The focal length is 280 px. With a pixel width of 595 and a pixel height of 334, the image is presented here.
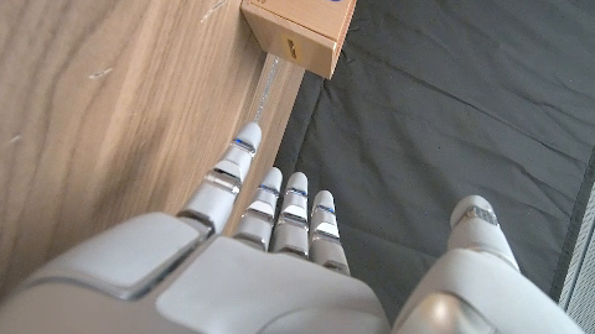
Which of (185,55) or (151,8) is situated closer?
(151,8)

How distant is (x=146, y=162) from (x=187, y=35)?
3.28 inches

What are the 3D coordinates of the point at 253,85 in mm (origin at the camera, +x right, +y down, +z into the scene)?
(-52, -91, 353)

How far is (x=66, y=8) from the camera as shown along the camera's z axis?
120 mm

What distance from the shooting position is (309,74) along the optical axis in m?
0.686

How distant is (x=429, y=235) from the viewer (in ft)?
2.168

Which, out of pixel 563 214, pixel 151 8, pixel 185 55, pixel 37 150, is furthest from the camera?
pixel 563 214

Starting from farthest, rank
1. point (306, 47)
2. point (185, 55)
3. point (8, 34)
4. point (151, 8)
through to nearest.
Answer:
point (306, 47) > point (185, 55) > point (151, 8) > point (8, 34)

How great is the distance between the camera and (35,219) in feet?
0.441

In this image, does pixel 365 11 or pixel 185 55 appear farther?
pixel 365 11

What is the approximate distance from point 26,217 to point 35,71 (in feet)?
0.190

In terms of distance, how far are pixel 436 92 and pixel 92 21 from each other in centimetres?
72.5

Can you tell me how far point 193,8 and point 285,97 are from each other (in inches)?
14.41

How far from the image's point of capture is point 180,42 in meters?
0.192

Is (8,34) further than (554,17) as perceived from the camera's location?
No

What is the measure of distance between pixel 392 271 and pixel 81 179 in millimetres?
656

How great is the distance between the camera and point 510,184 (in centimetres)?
67.1

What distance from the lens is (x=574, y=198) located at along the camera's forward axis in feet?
2.198

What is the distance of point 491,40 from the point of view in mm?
703

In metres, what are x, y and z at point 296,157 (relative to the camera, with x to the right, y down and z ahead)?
(0.002, -0.019, 0.674)

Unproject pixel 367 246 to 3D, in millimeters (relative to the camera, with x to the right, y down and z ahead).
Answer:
(176, 185, 660)

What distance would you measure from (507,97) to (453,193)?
285 millimetres

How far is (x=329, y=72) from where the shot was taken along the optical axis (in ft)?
1.014
